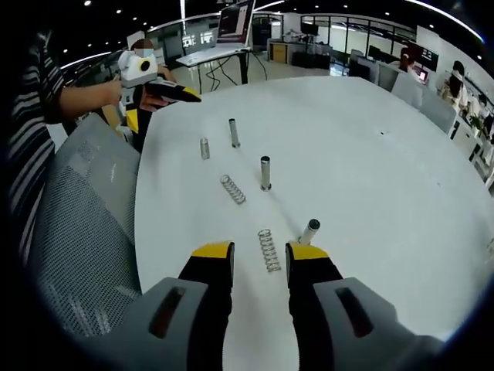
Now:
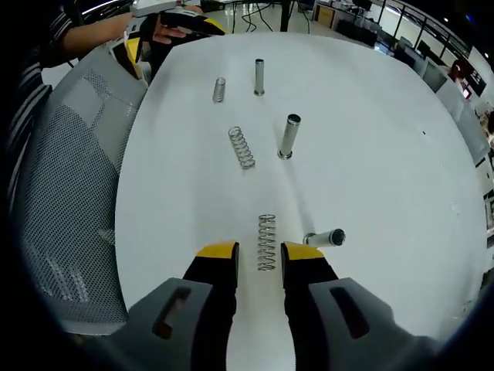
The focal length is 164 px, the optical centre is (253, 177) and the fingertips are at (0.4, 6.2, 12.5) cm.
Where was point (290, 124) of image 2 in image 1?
[263, 164]
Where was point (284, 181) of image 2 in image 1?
[271, 206]
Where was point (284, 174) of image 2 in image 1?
[270, 201]
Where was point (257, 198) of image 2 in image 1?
[253, 223]
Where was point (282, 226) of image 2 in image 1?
[277, 239]
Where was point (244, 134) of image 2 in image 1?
[232, 179]
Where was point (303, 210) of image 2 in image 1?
[292, 224]
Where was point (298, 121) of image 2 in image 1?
[268, 160]
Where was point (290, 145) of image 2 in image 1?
[268, 179]
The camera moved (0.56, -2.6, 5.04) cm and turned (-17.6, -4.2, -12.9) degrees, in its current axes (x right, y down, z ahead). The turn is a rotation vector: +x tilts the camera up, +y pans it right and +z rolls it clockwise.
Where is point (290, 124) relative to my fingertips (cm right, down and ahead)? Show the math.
In image 1: (263, 164)
Lens distortion: too large to triangulate
Depth ≈ 14.0 cm
Right of the camera ≈ 3.3 cm
Down from the camera ≈ -4.7 cm
From the fingertips = (right, down, depth) - fingertips = (3.3, -4.7, 14.0) - (0.4, 6.2, 12.5) = (2.9, -10.9, 1.5) cm
Would closing now pinch that exact spot? no
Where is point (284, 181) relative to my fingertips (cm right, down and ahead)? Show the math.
In image 1: (271, 206)
Lens distortion: small
Without the rotation = (271, 206) rotated by (17.6, 4.2, 12.9) degrees = (282, 160)
Disparity in y = 160 - 181 = -21 px
Pixels from centre = 160 - 177 = -17 px
Depth = (focal length * move down - pixels from centre * move ahead) / disparity = (164 * (-2.6) - (-17) * 5.04) / (-21) = (-426.4 - (-85.68)) / (-21) = -340.72 / (-21) = 16.2 cm
Right of the camera = (x - centre x) * depth / focal length = (284 - 253) * 16.2 / 164 = 3.1 cm
Down from the camera = (y - centre y) * depth / focal length = (181 - 177) * 16.2 / 164 = 0.4 cm
From the fingertips = (right, down, depth) - fingertips = (3.1, 0.4, 16.2) - (0.4, 6.2, 12.5) = (2.7, -5.8, 3.7) cm
Would closing now pinch that exact spot? no
